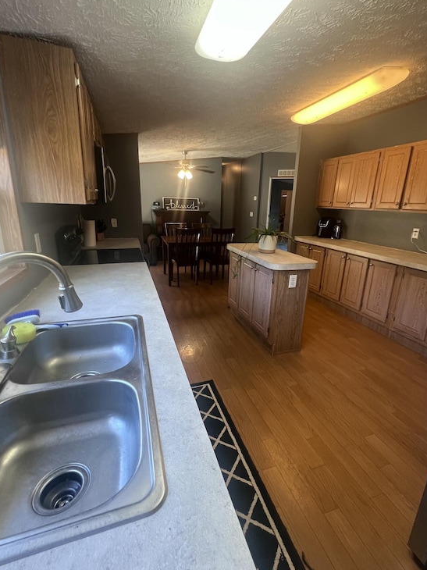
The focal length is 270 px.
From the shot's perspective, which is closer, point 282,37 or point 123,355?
point 123,355

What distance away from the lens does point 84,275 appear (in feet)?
6.42

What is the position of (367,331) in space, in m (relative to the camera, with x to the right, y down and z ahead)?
(1.83, 0.55, 3.17)

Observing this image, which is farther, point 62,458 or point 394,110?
point 394,110

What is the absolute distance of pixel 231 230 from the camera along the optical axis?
4.64 m

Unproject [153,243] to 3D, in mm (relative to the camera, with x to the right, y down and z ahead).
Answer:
(-1313, -923, 5872)

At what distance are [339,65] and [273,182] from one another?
4905 mm

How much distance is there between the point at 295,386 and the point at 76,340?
1726 mm

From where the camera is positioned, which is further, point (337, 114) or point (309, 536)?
point (337, 114)

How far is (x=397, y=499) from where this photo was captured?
1363mm

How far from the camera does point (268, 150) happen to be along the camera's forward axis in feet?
20.3

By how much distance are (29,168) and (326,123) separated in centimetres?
398

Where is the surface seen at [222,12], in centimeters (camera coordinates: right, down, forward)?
(4, -123, 117)

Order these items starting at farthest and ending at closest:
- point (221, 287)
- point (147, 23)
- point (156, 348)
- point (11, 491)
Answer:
1. point (221, 287)
2. point (147, 23)
3. point (156, 348)
4. point (11, 491)

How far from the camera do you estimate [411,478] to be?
1467mm

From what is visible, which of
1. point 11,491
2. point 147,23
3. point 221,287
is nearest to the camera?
point 11,491

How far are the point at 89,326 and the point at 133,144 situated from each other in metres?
3.61

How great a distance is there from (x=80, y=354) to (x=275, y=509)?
3.88 ft

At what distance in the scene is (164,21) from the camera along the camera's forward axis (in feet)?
4.74

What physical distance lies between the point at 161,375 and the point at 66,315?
0.67 meters

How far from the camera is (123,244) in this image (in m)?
3.34

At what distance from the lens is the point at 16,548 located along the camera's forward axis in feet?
1.38

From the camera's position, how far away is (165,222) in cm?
694
